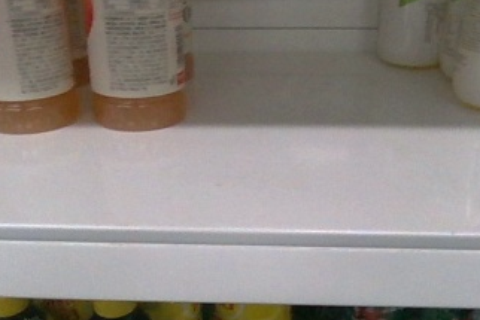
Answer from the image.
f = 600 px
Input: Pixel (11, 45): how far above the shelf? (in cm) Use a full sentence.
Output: Relative to the shelf, the height of pixel (11, 45) is 5.8 cm.
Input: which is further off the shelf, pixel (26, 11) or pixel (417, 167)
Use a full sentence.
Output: The one that's higher is pixel (26, 11).
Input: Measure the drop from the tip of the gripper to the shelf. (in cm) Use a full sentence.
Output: The fingertips are 7.8 cm off the shelf.
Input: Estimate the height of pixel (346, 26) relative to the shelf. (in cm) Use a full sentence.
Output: Relative to the shelf, the height of pixel (346, 26) is 2.4 cm.
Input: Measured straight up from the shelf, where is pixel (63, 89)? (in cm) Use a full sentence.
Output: Pixel (63, 89) is 2.5 cm above the shelf.
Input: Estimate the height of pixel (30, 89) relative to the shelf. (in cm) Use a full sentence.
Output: Relative to the shelf, the height of pixel (30, 89) is 3.0 cm.
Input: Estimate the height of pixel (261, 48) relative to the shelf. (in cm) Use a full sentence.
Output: Relative to the shelf, the height of pixel (261, 48) is 0.0 cm.
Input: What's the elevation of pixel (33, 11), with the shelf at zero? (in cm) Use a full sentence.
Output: Measured up from the shelf, pixel (33, 11) is at 7.6 cm.
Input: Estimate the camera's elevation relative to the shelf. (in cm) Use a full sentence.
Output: The lens's height over the shelf is 14.8 cm.
